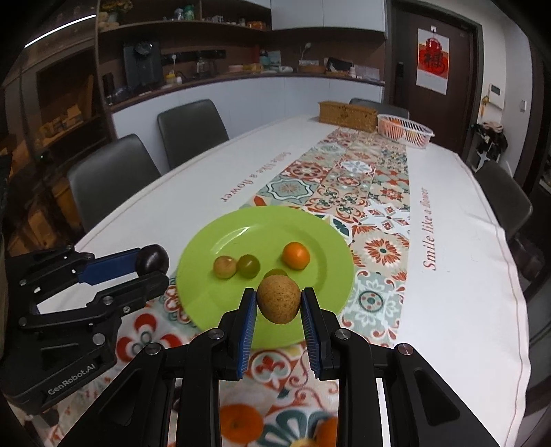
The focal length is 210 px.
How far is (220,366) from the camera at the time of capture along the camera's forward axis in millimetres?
64

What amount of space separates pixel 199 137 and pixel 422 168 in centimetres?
100.6

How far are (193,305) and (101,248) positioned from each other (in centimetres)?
27.2

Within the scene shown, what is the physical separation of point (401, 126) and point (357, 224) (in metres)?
0.626

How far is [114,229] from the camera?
0.345 metres

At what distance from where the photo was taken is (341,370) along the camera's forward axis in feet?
0.211

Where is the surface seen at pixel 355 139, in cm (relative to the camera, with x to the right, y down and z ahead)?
(27.1, -34.4, 66.4)

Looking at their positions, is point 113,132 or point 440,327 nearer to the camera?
point 440,327

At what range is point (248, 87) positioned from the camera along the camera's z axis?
1.241 m

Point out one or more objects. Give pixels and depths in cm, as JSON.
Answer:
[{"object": "brown fruit", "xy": [278, 299], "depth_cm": 11.4}]

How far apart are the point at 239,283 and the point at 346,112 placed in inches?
33.37

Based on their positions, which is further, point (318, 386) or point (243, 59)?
point (243, 59)

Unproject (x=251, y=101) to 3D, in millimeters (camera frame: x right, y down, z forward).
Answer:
(-202, -993, 1323)

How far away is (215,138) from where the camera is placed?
1033 mm

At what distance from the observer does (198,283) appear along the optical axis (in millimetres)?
240

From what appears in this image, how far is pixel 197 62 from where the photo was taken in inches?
43.61

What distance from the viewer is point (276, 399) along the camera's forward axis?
0.155 meters

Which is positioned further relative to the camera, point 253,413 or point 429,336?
point 429,336
